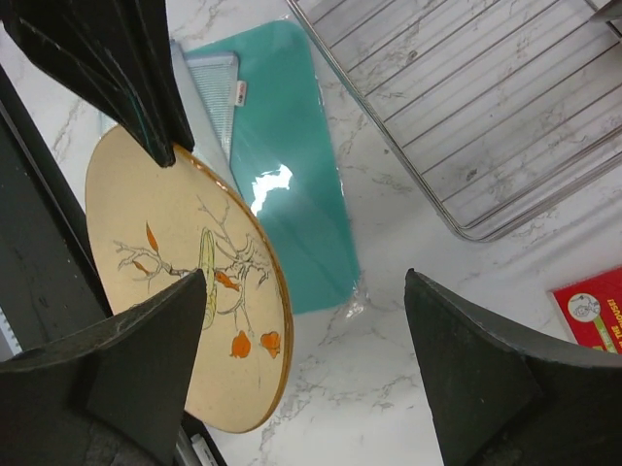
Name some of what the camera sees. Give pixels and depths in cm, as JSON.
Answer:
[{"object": "plate", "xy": [164, 242], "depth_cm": 24.1}]

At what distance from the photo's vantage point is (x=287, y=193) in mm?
381

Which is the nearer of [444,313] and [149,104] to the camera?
[444,313]

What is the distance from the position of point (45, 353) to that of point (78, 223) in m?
0.419

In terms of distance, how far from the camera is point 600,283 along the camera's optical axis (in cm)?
30.6

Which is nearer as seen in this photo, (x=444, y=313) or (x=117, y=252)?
(x=444, y=313)

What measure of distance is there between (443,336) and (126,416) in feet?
0.275

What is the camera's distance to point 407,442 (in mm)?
345

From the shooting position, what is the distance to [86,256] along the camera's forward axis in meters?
0.435

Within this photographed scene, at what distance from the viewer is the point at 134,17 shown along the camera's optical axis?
5.83 inches

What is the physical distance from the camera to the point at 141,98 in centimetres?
16.4

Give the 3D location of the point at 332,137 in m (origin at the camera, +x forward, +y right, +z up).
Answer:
(0.377, 0.023, 0.096)

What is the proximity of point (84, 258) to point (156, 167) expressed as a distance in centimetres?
28.8

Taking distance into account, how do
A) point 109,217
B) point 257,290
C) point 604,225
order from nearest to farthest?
point 257,290
point 109,217
point 604,225

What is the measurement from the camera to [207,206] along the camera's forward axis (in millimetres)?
202

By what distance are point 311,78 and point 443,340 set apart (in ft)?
1.101

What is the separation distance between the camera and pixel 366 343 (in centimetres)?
35.8

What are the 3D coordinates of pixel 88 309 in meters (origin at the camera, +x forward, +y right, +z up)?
(0.421, -0.246, -0.084)
